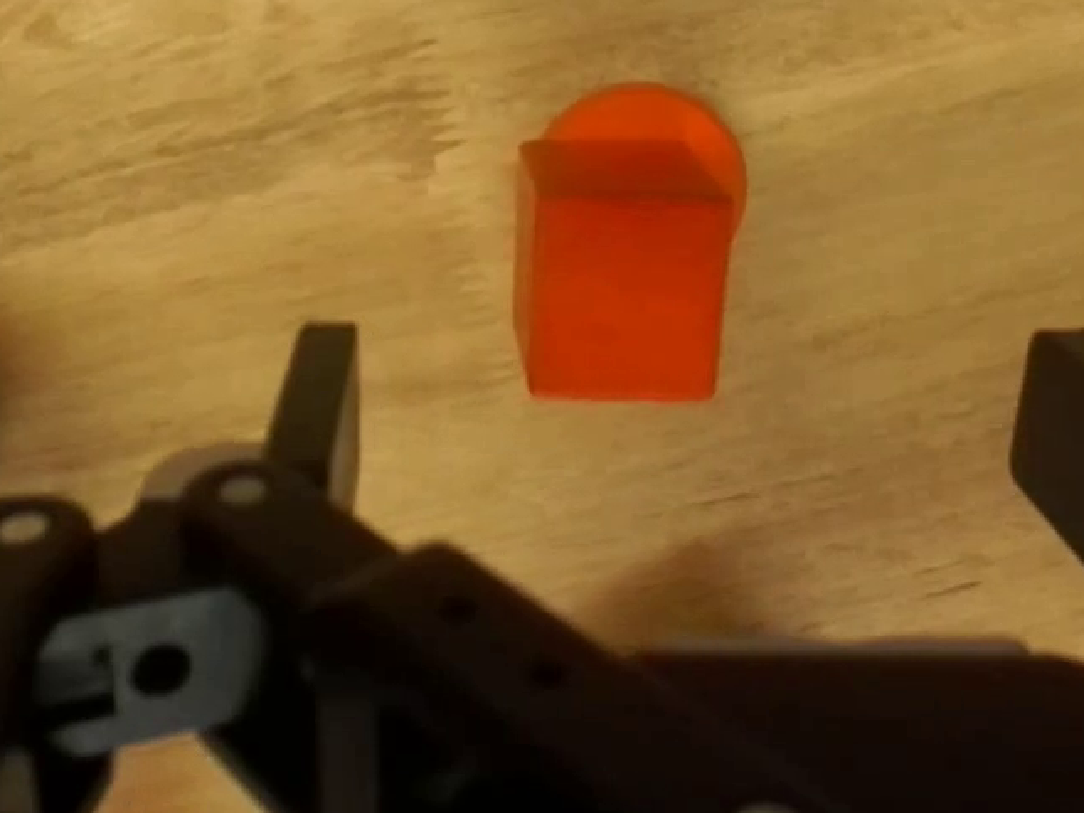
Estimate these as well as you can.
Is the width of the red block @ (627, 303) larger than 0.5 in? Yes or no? Yes.
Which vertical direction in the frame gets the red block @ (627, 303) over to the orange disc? Up.
